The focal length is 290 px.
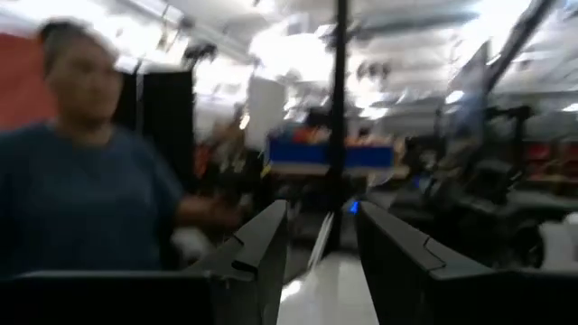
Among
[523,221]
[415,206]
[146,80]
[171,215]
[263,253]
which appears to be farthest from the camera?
[146,80]

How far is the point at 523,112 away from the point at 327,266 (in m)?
1.292

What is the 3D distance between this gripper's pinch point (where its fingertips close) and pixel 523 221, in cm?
58.8

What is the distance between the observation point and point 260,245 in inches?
2.78

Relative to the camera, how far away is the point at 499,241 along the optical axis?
66.3cm

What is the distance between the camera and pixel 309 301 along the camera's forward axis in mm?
568

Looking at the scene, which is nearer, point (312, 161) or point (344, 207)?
point (344, 207)

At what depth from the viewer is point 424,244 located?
7.0 centimetres

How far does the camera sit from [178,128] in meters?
2.356

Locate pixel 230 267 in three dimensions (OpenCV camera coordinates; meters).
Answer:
(-0.013, 0.021, 0.060)

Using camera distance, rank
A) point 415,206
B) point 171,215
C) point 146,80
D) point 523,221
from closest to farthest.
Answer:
point 523,221 → point 171,215 → point 415,206 → point 146,80

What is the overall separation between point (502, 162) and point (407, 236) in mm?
592

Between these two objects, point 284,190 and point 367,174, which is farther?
point 367,174

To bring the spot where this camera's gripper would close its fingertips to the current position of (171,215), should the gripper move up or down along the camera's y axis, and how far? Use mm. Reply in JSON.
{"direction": "down", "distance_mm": 129}

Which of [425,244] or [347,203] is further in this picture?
[347,203]

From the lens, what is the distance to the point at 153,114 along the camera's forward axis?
2.404m

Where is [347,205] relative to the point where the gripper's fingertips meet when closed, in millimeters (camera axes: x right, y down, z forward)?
(151, 103, 750)

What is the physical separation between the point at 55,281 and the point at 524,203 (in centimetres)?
65.3

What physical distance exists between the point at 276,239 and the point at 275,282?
0.039 feet

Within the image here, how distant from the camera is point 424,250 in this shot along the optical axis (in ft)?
0.220

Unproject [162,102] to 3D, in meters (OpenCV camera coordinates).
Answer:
(-1.067, -0.505, 2.389)

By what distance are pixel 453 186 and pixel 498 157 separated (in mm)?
101

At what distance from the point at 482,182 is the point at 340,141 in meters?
0.362

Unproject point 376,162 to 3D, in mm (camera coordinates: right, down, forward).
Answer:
(707, -17, 2459)

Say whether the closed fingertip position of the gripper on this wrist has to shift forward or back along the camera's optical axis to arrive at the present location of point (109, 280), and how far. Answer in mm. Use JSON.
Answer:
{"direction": "back", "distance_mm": 74}

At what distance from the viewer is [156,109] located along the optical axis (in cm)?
239.8

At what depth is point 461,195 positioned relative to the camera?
55.2 cm
